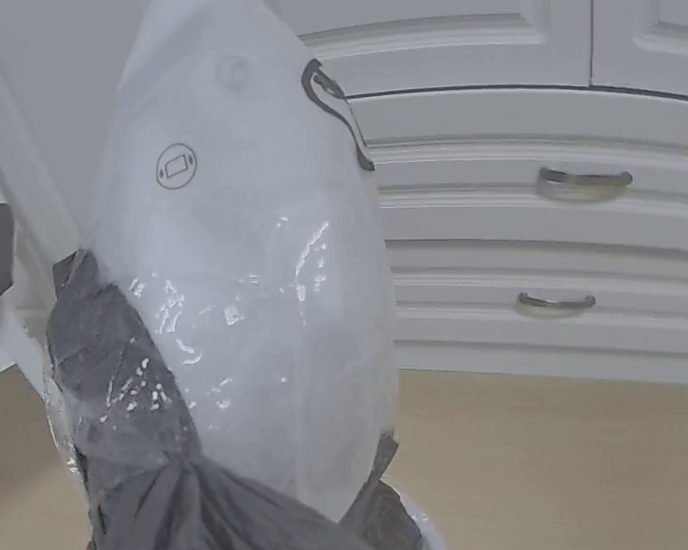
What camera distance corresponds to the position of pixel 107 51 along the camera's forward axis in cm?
48.7

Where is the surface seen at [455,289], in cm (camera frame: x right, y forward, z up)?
(15.7, 63.3, -1.7)

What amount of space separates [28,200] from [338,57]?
1.798 ft

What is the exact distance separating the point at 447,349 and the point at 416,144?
1.103 feet

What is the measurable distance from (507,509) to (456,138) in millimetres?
459

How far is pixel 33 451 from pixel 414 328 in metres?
0.737

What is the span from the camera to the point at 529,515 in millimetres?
521

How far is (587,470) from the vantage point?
568 millimetres

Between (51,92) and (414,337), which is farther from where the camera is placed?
(414,337)

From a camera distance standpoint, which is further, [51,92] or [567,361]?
[567,361]

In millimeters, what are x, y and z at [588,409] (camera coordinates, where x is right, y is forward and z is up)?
(394, 653, -189)

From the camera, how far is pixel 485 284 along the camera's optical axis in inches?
24.46

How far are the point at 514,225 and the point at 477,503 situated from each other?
1.172 feet

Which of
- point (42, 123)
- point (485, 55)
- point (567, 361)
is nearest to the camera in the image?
point (485, 55)

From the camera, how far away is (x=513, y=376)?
72.3 cm

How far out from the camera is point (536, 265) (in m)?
0.591

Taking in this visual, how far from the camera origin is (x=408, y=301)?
66.0 cm

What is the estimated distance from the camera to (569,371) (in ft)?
2.292

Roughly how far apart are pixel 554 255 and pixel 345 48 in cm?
35.5

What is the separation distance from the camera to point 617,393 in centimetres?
67.4

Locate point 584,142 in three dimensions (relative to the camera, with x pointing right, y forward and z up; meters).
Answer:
(0.269, 0.484, 0.152)

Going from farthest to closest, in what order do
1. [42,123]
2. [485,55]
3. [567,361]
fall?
[567,361] → [42,123] → [485,55]

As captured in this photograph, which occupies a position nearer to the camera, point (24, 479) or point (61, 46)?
point (61, 46)
